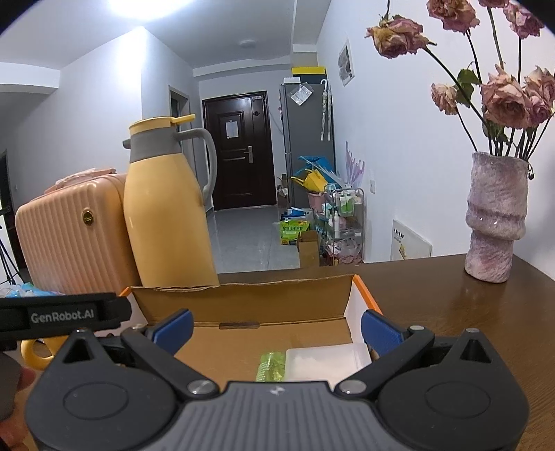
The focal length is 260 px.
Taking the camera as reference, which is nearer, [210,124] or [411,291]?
[411,291]

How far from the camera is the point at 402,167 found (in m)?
1.181

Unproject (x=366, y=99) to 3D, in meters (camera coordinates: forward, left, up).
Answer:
(1.498, -0.610, 1.056)

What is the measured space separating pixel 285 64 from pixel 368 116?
3.097 metres

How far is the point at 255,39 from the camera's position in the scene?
2.755m

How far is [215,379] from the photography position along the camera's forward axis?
266mm

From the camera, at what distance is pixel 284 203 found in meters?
3.771

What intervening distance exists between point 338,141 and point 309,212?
2.753ft

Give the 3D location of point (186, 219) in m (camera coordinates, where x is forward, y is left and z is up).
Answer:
(0.379, 0.142, 0.048)

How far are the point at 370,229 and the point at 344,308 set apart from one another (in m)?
1.607

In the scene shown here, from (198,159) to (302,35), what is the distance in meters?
2.612

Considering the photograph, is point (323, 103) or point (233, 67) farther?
point (233, 67)

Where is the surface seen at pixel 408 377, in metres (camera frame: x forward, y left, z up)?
(0.055, -0.034, -0.033)

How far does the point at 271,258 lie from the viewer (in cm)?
259.9

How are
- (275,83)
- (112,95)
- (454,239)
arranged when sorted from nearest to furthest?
1. (454,239)
2. (112,95)
3. (275,83)

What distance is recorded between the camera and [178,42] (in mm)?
2414

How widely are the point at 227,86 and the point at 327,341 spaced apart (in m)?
4.802

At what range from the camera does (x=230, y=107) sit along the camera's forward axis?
160.22 inches

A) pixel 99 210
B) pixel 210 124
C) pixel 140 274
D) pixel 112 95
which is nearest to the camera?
pixel 99 210

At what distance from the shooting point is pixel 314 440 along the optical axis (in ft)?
0.129

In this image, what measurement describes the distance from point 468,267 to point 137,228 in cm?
61.0

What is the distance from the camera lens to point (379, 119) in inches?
53.16

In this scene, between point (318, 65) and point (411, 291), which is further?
point (318, 65)
